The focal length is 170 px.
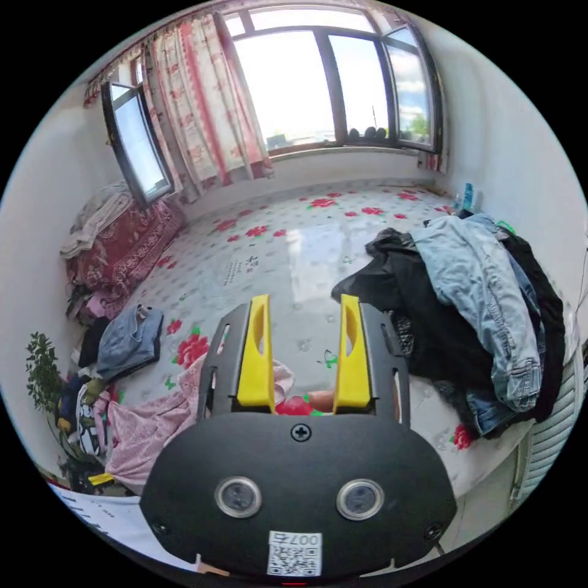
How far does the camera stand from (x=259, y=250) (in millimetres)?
846

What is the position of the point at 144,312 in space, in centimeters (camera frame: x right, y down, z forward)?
(-64.7, 5.4, 55.9)

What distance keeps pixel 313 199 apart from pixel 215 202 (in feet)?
3.01

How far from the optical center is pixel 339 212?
1.01 m

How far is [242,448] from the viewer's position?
39 millimetres

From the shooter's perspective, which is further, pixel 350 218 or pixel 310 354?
pixel 350 218

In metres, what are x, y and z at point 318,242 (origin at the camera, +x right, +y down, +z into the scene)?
(0.108, -0.277, 0.801)

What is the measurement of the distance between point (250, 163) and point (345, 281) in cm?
135.8

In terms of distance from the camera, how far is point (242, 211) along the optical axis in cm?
132.0

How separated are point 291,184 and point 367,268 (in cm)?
123.2

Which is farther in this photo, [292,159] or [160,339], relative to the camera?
[292,159]

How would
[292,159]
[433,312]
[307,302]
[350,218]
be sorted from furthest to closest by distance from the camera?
1. [292,159]
2. [350,218]
3. [307,302]
4. [433,312]

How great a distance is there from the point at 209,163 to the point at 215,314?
1.38 meters

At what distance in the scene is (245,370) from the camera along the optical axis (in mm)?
69

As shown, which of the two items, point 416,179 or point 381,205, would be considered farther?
point 416,179

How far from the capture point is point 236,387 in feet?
0.20

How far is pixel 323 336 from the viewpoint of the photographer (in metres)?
0.48

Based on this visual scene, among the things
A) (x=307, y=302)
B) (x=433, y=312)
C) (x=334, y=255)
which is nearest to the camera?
(x=433, y=312)

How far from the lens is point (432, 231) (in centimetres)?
49.1

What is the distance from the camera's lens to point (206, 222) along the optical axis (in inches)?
53.13

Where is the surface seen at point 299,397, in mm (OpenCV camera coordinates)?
(8, 237, 379)

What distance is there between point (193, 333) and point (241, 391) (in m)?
0.63

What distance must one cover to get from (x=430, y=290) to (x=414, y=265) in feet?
0.35
